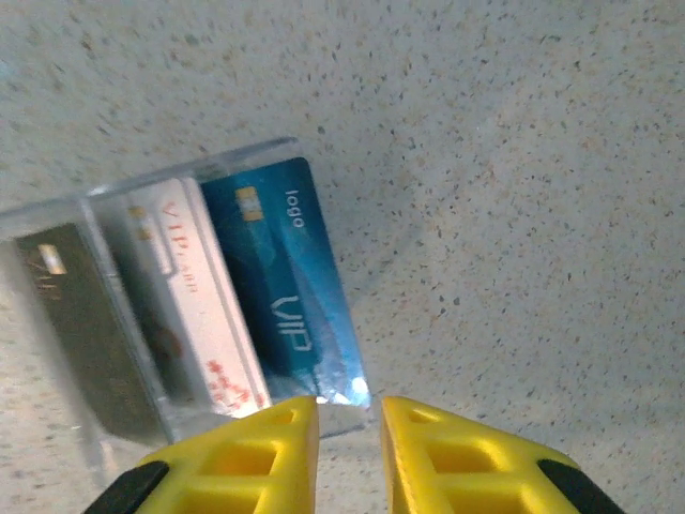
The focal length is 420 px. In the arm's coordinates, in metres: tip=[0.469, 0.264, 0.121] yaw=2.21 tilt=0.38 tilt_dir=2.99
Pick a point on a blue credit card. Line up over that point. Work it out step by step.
Blue credit card: at (264, 211)
Spot straight below the gripper: (307, 334)
Offset right in the picture ≈ -0.012 m
Offset up in the picture ≈ 0.041 m
Picture right, in the arm's axes = (cos(yaw), sin(yaw)) = (cos(2.21), sin(2.21)) = (-0.597, 0.803)
Picture up, in the arm's axes = (-sin(yaw), cos(yaw)) = (-0.803, -0.597)
Move = offset right × picture right + offset up × picture up = -0.012 × (-0.597, 0.803) + 0.041 × (-0.803, -0.597) = (-0.026, -0.034) m
Target = tip + move = (0.469, 0.264) + (-0.026, -0.034) = (0.443, 0.230) m
Distance to move = √((-0.026)² + (-0.034)²) = 0.043 m
Already lined up (within 0.02 m)? 0.043 ≥ 0.02, so no
